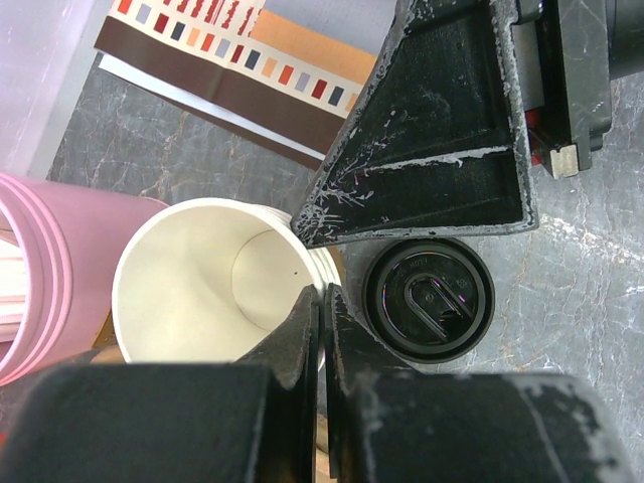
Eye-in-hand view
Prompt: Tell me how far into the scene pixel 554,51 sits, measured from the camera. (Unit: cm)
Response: 10.2

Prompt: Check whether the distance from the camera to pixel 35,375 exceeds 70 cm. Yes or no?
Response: No.

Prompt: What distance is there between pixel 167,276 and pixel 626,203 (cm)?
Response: 29.7

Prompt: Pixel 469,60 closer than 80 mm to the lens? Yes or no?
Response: No.

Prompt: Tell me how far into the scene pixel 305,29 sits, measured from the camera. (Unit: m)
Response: 0.297

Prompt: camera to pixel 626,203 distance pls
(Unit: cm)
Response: 27.0

